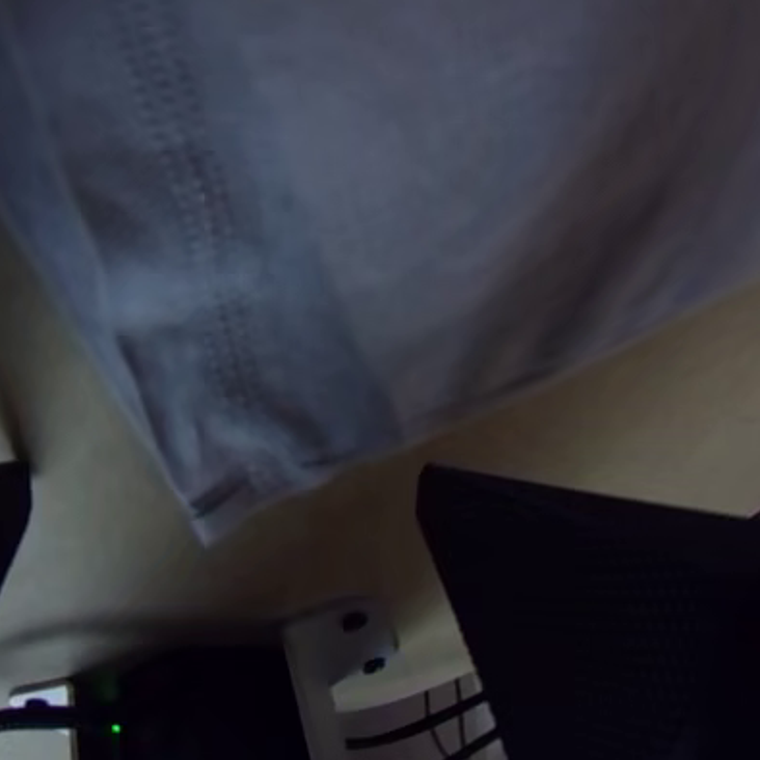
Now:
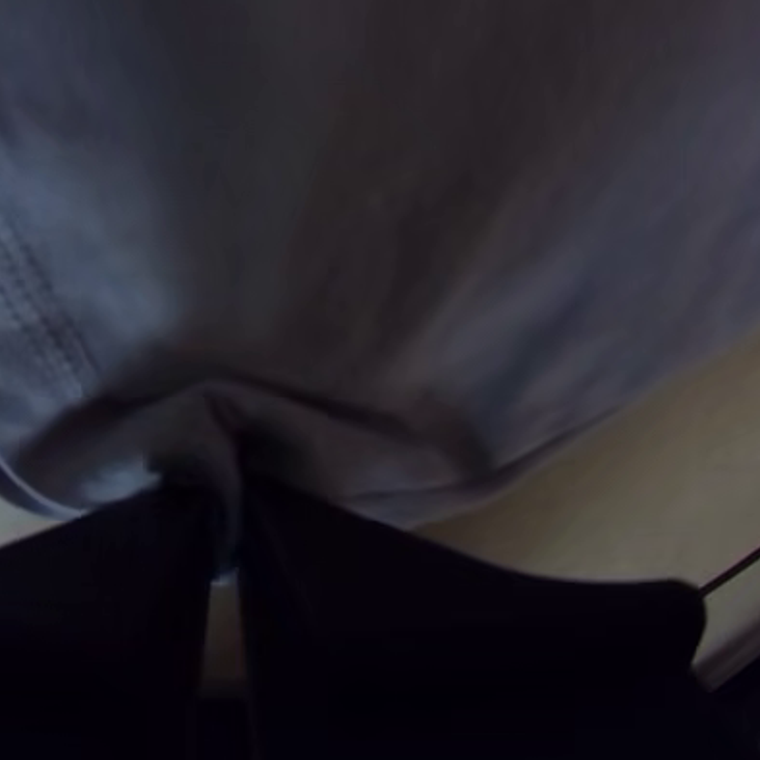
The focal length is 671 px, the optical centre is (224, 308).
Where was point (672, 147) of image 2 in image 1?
[732, 67]
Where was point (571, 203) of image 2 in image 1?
[655, 101]
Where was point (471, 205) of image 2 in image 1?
[579, 85]
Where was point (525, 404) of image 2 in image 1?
[598, 301]
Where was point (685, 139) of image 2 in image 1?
[743, 63]
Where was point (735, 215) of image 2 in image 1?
out of view
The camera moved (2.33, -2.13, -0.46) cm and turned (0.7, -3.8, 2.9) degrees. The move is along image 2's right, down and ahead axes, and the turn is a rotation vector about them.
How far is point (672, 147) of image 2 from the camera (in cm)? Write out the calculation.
Match in image 1: (732, 67)
Lens distortion: too large to triangulate
Depth by eye ≈ 8.7 cm
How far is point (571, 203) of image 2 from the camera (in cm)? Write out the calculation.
Match in image 1: (655, 101)
Lens distortion: too large to triangulate
Depth by eye ≈ 9.1 cm
